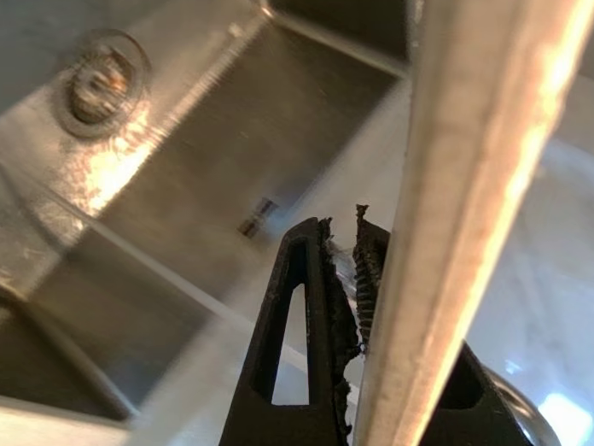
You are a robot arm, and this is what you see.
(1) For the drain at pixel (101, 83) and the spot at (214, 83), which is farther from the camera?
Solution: spot at (214, 83)
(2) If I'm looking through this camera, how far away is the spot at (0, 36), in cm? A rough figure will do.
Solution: 46
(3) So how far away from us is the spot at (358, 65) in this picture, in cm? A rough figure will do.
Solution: 67
